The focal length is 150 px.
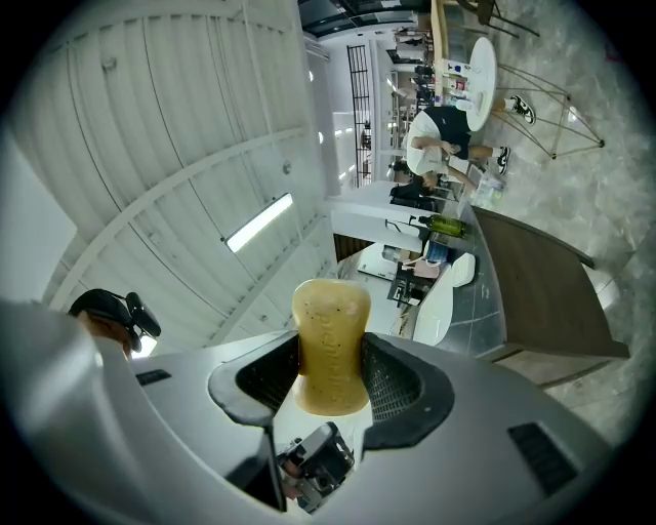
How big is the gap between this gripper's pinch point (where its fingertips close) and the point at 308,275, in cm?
379.6

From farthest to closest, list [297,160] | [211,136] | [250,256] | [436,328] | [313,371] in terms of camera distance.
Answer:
[297,160], [250,256], [211,136], [436,328], [313,371]

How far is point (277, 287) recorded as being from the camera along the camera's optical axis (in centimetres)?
287.1

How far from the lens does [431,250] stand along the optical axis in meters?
0.503

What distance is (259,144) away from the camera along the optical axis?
5.066 feet

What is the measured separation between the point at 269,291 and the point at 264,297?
13.4 cm

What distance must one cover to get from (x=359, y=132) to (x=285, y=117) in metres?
4.099

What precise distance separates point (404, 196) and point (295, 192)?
212.9 centimetres

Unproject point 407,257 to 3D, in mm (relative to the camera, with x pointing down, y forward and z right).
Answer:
(53, 3295, 1763)

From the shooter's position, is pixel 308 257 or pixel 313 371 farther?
pixel 308 257

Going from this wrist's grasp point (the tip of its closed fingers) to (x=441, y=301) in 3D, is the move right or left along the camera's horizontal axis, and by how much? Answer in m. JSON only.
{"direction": "right", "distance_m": 0.400}

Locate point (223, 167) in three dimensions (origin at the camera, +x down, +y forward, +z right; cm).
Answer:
(-99.0, 140.7, -119.0)

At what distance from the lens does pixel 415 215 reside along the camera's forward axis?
94.70 inches

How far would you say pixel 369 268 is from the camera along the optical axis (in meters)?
5.122

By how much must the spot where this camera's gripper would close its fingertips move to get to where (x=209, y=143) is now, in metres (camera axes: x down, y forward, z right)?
(-1.224, 1.046, -1.241)

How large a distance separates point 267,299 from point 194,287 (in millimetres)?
1378

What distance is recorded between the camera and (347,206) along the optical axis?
116.19 inches

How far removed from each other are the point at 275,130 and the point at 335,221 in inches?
95.58

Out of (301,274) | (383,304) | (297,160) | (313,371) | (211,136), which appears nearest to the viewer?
(313,371)

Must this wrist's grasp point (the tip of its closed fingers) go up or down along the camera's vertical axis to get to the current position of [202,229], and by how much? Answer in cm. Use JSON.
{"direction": "up", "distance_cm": 34.1}

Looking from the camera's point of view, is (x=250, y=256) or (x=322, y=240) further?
(x=322, y=240)

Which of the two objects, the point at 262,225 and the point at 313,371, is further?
the point at 262,225

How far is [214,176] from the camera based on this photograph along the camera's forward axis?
4.433ft

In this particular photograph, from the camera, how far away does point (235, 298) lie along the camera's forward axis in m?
2.029

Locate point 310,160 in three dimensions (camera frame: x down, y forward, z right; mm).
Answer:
(-1742, 2568, -359)

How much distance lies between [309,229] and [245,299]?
6.019ft

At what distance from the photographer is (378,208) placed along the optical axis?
8.752 ft
